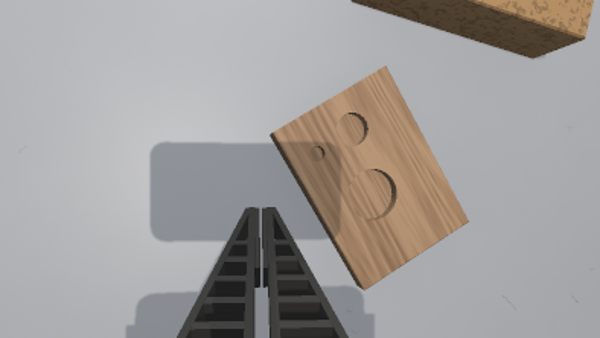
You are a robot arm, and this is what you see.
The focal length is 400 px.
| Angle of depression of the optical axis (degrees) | 77 deg |
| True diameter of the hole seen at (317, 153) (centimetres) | 0.7 cm |
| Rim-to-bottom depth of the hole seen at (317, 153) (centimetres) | 0.4 cm |
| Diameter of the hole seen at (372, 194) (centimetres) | 2.4 cm |
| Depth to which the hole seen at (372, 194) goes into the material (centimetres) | 0.5 cm |
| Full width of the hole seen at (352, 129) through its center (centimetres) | 1.5 cm |
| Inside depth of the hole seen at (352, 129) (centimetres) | 0.5 cm |
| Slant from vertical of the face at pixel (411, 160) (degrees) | 90 deg |
